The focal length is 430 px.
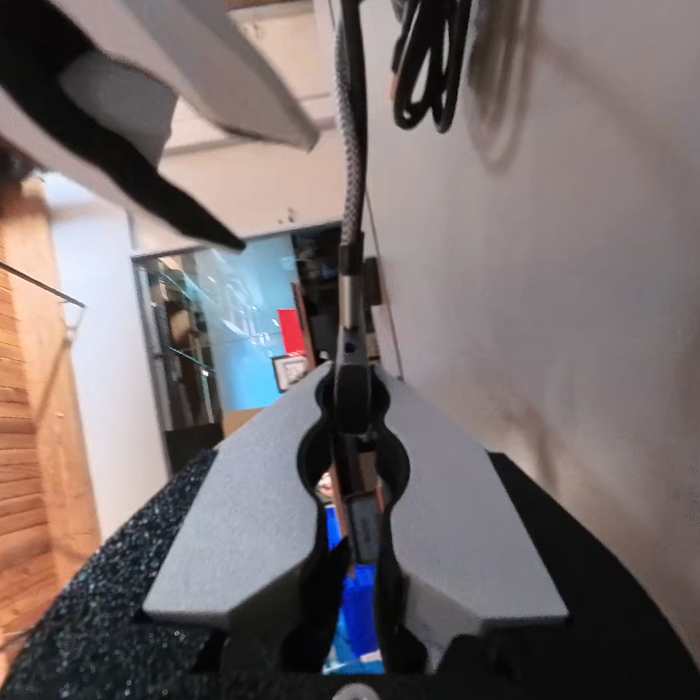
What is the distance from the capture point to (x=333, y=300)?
13.983ft

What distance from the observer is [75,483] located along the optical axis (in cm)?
363.2

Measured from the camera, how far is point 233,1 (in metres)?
3.29

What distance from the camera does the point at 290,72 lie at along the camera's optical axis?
4567mm

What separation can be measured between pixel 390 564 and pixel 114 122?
165 millimetres

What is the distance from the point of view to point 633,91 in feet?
0.33

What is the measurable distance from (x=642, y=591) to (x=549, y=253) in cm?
10.6

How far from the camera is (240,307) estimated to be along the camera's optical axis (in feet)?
13.75

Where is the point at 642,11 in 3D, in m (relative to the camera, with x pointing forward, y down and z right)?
(0.098, -0.066, 0.059)

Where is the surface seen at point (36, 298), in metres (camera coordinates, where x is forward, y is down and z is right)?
(3.953, -0.400, -2.780)

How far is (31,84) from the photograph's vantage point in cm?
13.9

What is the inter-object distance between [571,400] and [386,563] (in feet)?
0.32

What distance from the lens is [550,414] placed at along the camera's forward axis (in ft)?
0.50

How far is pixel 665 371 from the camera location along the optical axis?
9.7 cm

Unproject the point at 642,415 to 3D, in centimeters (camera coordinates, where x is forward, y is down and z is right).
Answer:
(10.6, 1.8, 7.3)

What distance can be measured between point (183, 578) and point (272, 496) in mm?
22

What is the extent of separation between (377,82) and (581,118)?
29.0 centimetres
